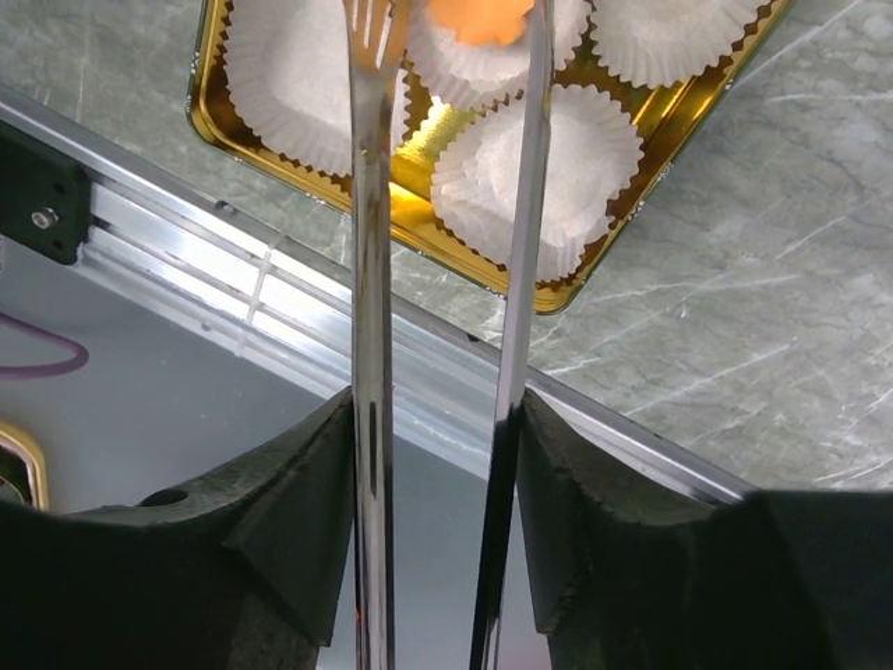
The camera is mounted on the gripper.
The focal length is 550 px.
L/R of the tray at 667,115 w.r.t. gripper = Right.
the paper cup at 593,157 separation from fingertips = 130 mm.
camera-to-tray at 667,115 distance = 199 mm.
